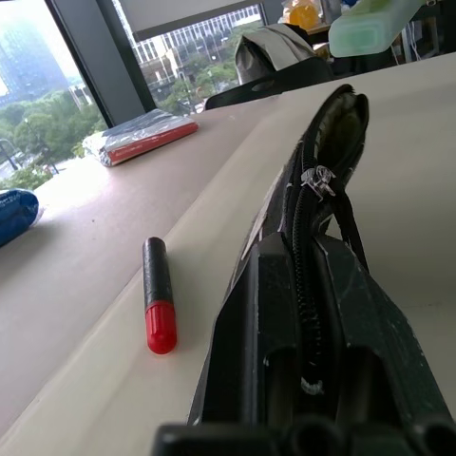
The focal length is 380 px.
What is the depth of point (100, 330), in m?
0.25
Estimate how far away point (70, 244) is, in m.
0.38
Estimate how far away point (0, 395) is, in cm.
22.6
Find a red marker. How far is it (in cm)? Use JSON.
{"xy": [161, 318], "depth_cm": 21.9}
